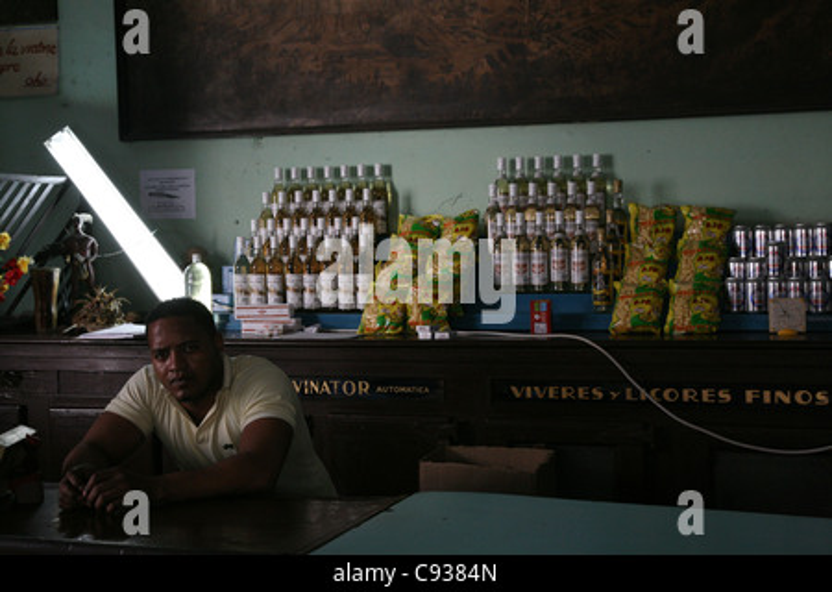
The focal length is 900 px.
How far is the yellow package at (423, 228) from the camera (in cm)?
391.2
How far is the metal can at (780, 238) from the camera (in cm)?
354.1
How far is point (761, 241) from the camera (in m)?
3.555
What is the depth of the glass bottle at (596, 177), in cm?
377.1
